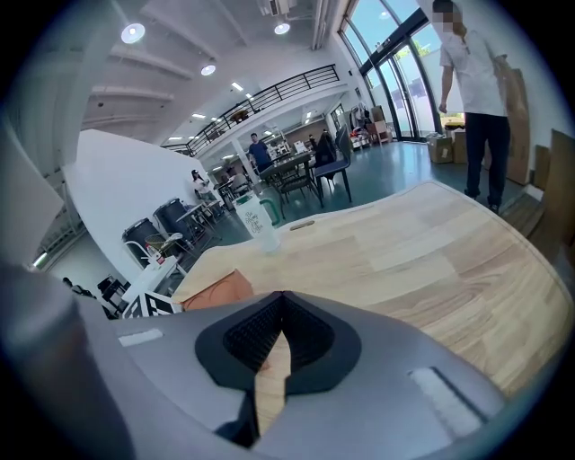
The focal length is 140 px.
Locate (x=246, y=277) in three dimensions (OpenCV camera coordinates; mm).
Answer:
(-142, 180, 466)

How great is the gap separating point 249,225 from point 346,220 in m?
0.361

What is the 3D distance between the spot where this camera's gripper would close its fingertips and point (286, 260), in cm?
35.2

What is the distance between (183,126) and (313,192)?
6.994 meters

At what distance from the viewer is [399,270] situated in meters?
0.253

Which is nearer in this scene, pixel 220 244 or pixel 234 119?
pixel 220 244

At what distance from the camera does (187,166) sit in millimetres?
3520

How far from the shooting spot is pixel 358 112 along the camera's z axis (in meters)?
3.343

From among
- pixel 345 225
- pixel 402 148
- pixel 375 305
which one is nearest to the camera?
pixel 375 305

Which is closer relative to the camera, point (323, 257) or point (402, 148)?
point (323, 257)

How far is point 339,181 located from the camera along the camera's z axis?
7.077 ft

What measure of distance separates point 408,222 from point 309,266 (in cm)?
34.5

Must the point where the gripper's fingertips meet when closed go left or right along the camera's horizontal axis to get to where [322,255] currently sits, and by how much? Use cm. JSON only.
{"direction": "right", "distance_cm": 12.0}

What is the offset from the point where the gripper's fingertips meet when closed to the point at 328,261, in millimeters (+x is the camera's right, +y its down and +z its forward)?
(128, 46, 268)

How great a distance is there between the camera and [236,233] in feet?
6.907

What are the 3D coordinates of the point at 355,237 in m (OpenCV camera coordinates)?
(0.220, 0.033, 0.406)

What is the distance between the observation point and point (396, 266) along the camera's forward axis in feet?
0.868

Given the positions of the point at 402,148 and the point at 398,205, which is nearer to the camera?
the point at 398,205

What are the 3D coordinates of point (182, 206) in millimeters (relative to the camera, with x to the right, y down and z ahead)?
(-2186, -450, 2474)

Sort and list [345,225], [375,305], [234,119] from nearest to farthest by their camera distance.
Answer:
[375,305] < [345,225] < [234,119]

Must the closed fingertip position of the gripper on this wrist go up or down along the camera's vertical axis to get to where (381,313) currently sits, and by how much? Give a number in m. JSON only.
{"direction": "down", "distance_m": 0.113}

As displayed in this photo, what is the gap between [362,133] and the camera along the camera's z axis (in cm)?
334.9

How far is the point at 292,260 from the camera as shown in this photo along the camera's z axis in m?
0.441

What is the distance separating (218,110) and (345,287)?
7356 mm

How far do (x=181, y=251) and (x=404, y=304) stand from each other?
321.5cm

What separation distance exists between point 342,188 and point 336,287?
73.30 inches

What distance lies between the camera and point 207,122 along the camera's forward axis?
474.2cm
